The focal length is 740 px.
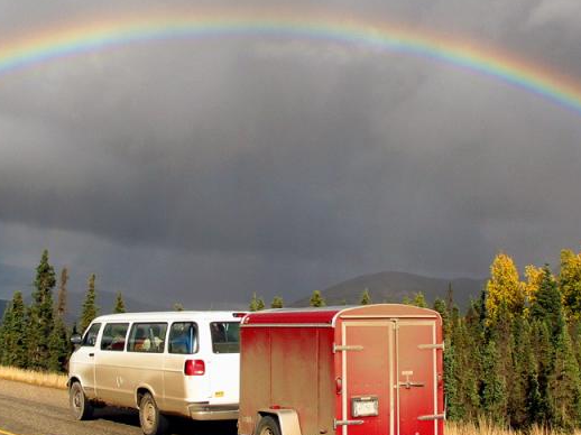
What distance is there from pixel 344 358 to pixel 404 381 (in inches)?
48.8

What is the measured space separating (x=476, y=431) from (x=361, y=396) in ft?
13.6

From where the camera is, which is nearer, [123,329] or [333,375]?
[333,375]

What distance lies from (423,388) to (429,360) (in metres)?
0.46

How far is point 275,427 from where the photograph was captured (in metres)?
11.9

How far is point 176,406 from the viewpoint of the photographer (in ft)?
48.2

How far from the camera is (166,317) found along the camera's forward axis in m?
15.4

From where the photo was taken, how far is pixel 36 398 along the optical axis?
24211 mm

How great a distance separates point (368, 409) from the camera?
1133 cm

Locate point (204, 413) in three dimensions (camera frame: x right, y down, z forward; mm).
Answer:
(-1616, 3722, 14309)

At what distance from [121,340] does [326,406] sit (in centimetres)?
726

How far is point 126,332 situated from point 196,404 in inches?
130

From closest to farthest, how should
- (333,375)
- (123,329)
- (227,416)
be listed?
(333,375) < (227,416) < (123,329)

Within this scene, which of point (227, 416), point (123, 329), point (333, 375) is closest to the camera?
point (333, 375)

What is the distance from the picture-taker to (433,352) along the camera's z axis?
1217 cm

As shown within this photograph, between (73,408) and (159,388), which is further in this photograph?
(73,408)

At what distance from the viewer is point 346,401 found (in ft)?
36.6

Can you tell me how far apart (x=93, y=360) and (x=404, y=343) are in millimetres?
9072

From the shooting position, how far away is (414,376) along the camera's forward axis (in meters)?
11.9

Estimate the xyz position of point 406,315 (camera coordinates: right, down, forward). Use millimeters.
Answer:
(1877, 1596, 11970)

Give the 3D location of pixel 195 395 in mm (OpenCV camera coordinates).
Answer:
(-1792, 3391, 14348)

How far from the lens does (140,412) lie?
16.0 metres

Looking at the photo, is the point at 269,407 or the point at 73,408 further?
the point at 73,408
